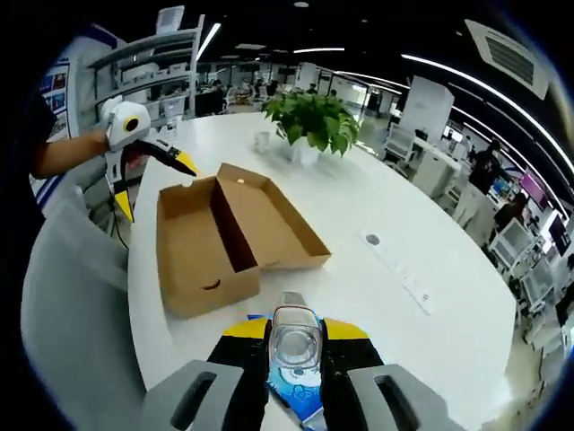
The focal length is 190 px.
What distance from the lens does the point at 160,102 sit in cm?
137.5

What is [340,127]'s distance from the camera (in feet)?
1.918

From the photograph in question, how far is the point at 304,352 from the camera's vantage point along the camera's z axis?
8.6cm

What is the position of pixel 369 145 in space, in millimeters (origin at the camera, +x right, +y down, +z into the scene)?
(1675, -1913, 3747)

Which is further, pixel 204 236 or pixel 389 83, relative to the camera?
pixel 389 83

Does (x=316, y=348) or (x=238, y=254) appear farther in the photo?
(x=238, y=254)

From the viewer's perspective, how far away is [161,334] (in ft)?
0.756

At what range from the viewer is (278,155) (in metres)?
0.779

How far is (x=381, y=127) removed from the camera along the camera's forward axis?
173.85 inches

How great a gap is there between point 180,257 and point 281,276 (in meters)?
0.218

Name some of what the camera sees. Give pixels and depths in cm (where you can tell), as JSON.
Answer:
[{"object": "potted plant", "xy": [314, 121], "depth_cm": 58.0}, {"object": "grey mesh chair", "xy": [73, 305]}, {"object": "blue pack", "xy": [300, 396]}, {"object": "white table", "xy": [421, 241], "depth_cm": 52.0}]

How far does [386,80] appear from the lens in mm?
3830

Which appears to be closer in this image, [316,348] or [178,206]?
[316,348]

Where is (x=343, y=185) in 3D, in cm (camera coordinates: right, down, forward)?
(17.9, -16.8, 67.6)

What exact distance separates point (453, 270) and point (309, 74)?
21.252 ft

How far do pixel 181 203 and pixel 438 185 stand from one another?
3.214m

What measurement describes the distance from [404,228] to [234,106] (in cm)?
556.0

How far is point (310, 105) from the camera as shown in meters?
0.543
